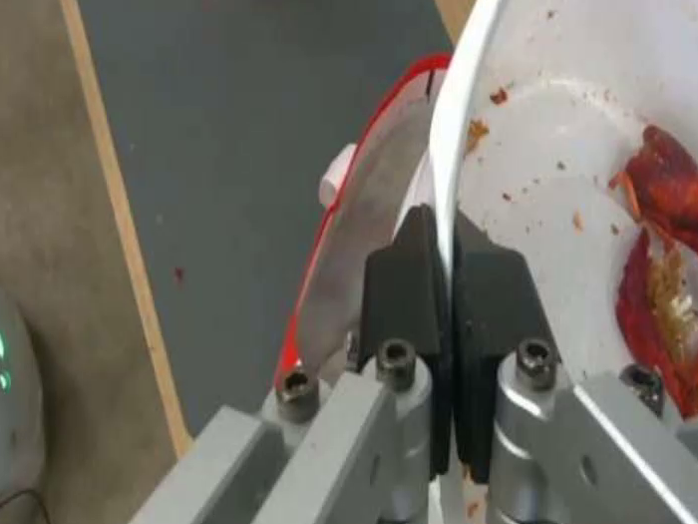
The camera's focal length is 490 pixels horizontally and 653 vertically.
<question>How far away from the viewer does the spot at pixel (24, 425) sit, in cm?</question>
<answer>99 centimetres</answer>
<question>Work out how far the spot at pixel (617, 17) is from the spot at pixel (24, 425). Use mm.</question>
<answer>1130 millimetres</answer>
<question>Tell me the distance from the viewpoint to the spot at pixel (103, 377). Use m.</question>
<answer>1.21 metres</answer>
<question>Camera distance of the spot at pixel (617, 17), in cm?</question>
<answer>18 centimetres</answer>
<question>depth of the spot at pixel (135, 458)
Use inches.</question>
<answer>46 inches</answer>
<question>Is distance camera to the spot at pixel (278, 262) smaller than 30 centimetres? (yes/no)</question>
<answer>no</answer>
